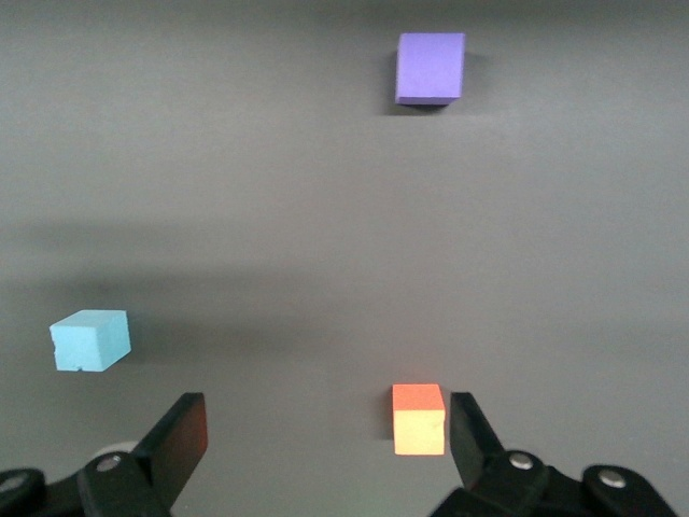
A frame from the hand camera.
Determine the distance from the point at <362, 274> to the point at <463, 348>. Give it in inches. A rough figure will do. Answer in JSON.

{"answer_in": 6}

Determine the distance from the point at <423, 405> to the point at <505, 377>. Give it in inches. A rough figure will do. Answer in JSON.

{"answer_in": 5}

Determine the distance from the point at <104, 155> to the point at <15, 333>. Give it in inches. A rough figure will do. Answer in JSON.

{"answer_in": 11}

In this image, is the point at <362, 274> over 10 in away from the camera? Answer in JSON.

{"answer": true}

